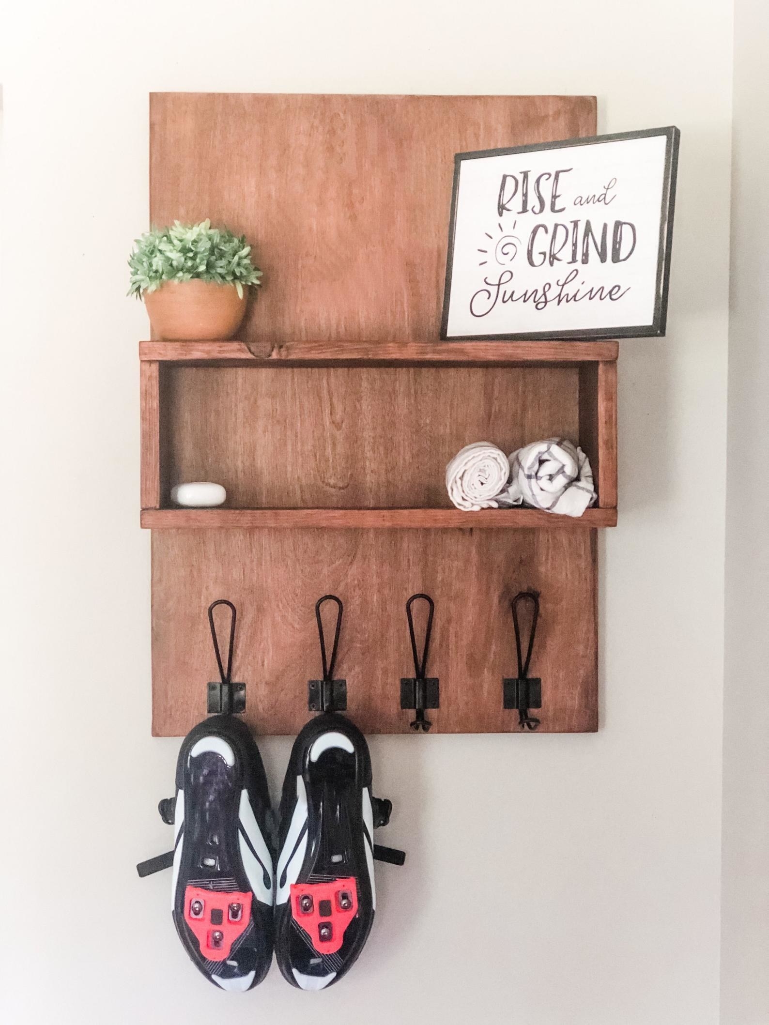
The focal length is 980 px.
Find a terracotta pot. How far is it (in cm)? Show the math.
Position in the image: (195, 310)
Edges: (146, 310), (245, 310)
Span in pixels = 245 - 146 = 99 px
Actual span ≈ 9.6 cm
Distance = focal length · actual span / span in pixels = 980 · 9.6 / 99 = 95.0 cm
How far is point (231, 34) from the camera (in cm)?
105.5
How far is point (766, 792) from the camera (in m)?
0.993
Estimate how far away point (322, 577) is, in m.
1.062
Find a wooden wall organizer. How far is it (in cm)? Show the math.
Position in the image: (360, 421)
Edges: (319, 99), (396, 729)
Span in pixels = √((396 - 319)² + (729 - 99)²) = 635 px
Actual span ≈ 68.3 cm
Distance = focal length · actual span / span in pixels = 980 · 68.3 / 635 = 105.4 cm
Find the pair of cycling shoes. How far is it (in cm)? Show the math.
Position in the image: (244, 850)
Edges: (260, 981), (310, 721)
Span in pixels = √((310 - 260)² + (981 - 721)²) = 265 px
Actual span ≈ 27.1 cm
Distance = focal length · actual span / span in pixels = 980 · 27.1 / 265 = 100.2 cm
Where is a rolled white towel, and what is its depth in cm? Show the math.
Position in the image: (551, 478)
Edges: (510, 469), (592, 485)
Span in pixels = √((592 - 510)² + (485 - 469)²) = 84 px
Actual span ≈ 8.0 cm
Distance = focal length · actual span / span in pixels = 980 · 8.0 / 84 = 93.3 cm
